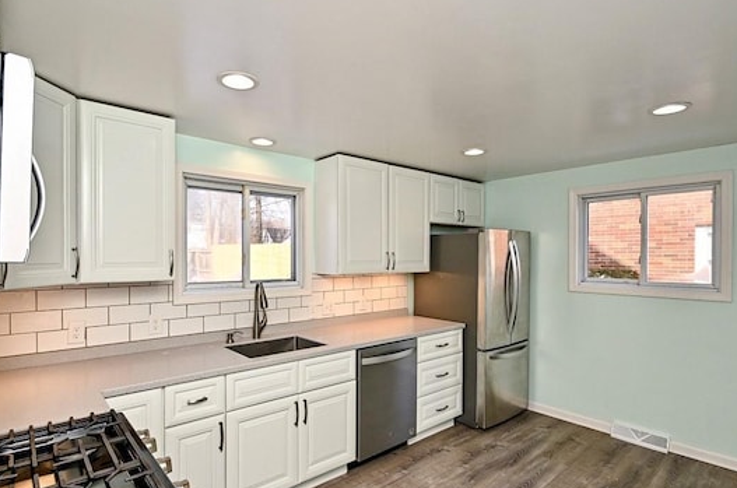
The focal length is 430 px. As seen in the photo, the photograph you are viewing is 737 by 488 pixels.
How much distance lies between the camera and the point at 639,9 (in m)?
1.36

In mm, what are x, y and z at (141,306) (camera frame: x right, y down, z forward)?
(-1342, 374, 2460)

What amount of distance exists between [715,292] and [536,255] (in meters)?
1.29

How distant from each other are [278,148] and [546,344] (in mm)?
2880

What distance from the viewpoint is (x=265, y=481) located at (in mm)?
2342

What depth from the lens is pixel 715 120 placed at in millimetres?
2490

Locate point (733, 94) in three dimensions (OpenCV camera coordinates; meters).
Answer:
(1.70, -0.69, 2.08)

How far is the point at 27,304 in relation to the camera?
6.82 ft

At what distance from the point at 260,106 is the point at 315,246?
134 centimetres

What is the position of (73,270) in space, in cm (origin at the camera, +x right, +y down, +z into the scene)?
(-137, 12, 193)

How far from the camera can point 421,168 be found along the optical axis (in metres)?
3.69

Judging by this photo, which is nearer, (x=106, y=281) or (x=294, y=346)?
(x=106, y=281)

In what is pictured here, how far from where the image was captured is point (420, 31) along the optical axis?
147 cm

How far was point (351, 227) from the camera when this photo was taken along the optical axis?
3.18 meters

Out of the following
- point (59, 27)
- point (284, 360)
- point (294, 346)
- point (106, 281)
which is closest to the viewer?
point (59, 27)

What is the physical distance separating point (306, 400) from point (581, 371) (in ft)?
8.07

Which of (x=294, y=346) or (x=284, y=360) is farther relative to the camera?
(x=294, y=346)

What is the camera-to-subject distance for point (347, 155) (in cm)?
317

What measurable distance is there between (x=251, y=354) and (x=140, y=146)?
1.45 metres

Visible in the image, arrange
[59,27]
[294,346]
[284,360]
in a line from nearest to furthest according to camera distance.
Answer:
[59,27]
[284,360]
[294,346]

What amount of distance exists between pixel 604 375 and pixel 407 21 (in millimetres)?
3335

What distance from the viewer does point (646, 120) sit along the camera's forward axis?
2.47 m
